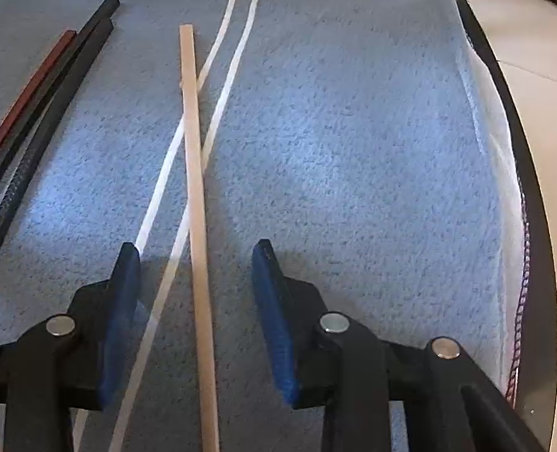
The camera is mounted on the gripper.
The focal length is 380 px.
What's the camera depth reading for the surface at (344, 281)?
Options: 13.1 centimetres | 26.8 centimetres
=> 13.1 centimetres
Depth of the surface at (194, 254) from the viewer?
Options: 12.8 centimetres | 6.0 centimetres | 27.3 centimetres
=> 12.8 centimetres
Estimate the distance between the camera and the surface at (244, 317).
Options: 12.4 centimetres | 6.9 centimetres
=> 12.4 centimetres
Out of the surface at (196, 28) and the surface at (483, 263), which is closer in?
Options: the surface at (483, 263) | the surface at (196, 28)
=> the surface at (483, 263)
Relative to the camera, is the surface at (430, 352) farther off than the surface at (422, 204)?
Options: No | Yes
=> No
